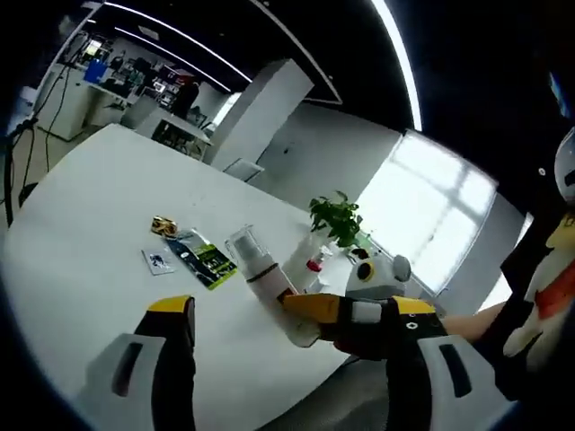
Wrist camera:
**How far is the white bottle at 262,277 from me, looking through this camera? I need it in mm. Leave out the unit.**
156

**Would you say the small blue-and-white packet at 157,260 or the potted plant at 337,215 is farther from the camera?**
potted plant

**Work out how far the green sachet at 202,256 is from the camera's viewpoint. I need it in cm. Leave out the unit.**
37.9

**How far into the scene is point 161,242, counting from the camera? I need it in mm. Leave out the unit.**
322

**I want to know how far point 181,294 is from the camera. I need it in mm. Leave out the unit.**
261

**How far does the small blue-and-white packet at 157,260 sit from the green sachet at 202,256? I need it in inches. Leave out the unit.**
4.5

